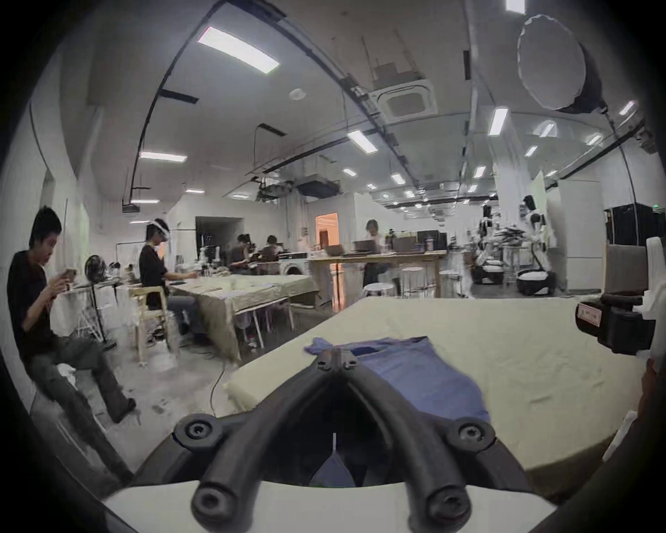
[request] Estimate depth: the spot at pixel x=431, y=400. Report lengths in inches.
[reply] 15
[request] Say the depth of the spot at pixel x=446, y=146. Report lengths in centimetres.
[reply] 616
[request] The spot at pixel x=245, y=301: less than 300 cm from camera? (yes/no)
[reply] Yes.
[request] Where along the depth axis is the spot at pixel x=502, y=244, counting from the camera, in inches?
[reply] 112
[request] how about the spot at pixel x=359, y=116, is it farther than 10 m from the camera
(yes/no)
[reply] No.
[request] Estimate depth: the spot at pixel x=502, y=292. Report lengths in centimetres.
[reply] 244
